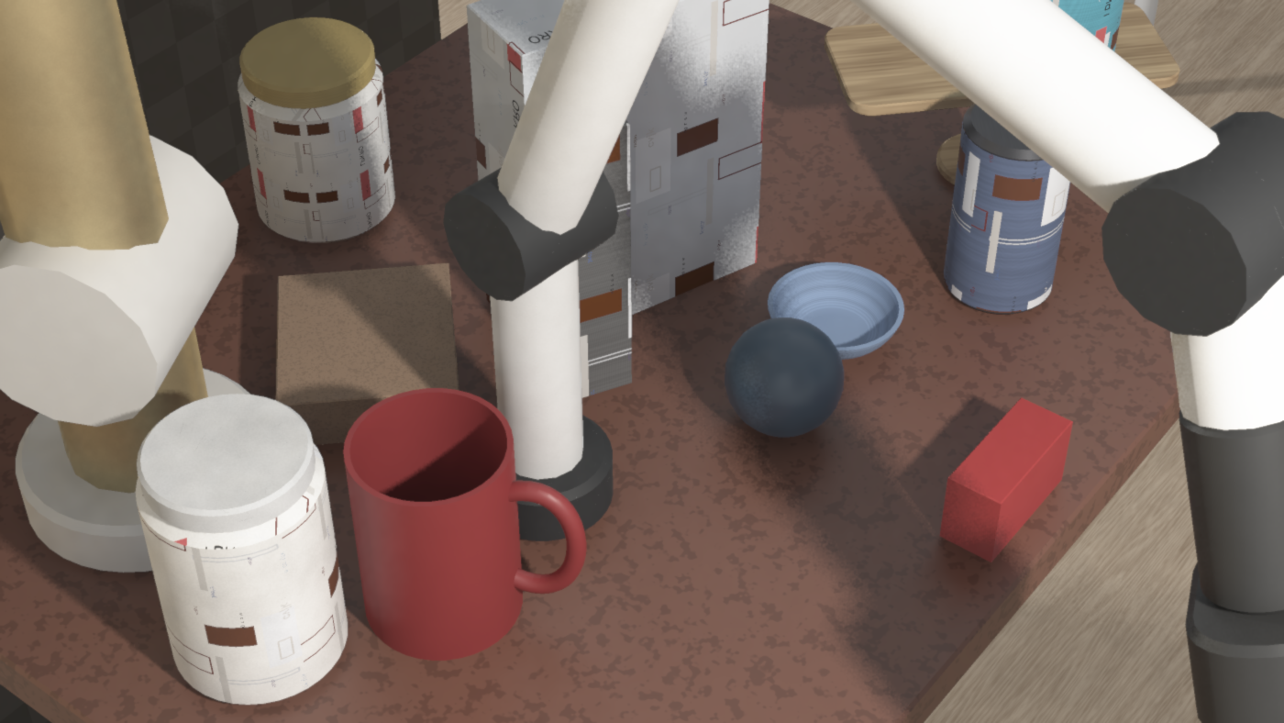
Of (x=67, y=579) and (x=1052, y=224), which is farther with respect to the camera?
(x=1052, y=224)

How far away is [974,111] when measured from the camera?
1166 mm

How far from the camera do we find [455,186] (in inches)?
51.80

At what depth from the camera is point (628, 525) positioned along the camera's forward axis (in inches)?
42.95

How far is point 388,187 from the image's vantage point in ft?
4.186

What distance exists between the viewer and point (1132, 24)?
129.4cm

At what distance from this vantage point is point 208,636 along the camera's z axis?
962mm

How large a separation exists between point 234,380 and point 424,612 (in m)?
0.249

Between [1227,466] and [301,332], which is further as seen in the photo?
[301,332]

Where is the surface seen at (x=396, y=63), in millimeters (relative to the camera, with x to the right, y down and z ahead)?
(-209, -254, 1728)

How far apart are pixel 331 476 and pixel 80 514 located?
139 millimetres

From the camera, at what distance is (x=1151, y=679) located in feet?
6.247

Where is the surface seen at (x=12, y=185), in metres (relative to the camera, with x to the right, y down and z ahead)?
(-0.290, -0.081, 0.933)

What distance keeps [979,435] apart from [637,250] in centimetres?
22.6

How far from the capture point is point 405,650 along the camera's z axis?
1.022 m

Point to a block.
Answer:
[1005, 479]

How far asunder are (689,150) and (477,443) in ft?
0.798

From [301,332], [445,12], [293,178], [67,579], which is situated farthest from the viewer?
[445,12]

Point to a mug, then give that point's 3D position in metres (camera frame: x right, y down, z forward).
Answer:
[450, 547], at (-0.091, 0.089, 0.968)
